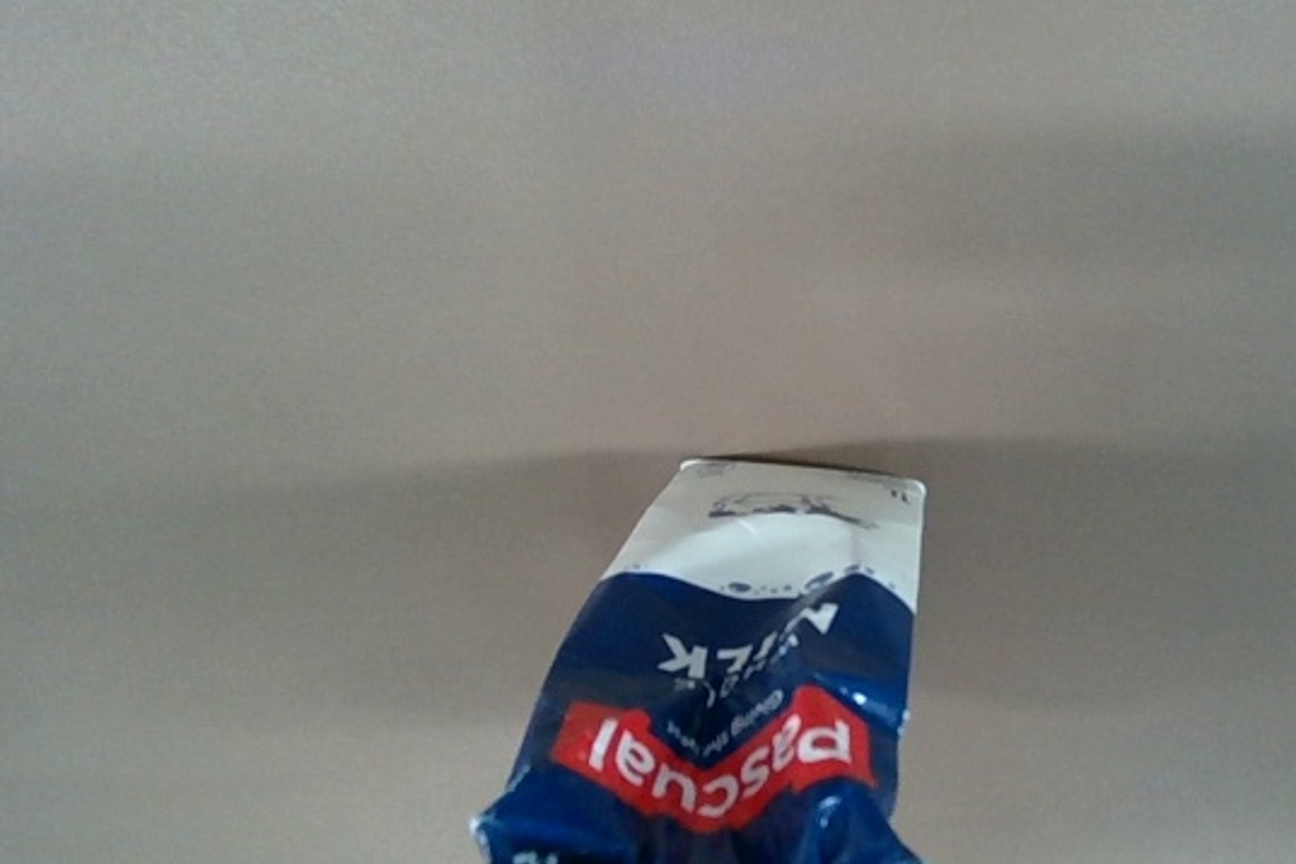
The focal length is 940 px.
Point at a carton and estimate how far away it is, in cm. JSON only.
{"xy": [734, 713], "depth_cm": 13.0}
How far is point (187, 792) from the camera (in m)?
0.35
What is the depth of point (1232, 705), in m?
0.33
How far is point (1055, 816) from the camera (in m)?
0.36
